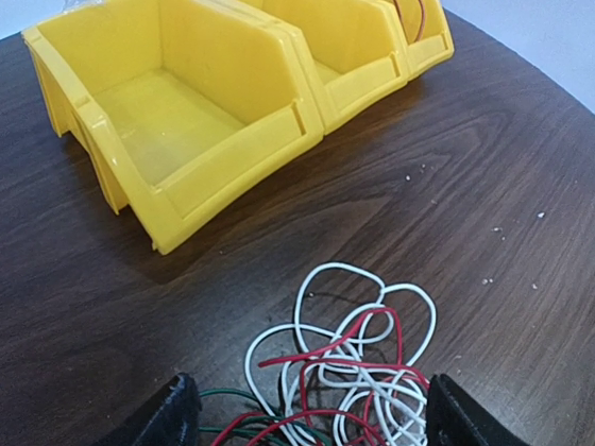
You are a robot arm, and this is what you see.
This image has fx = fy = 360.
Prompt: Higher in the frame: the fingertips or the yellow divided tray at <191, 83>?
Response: the yellow divided tray at <191, 83>

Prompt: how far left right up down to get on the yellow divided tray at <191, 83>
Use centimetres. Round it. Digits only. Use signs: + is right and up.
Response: [-9, 7]

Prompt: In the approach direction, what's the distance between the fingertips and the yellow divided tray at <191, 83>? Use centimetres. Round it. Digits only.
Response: 21

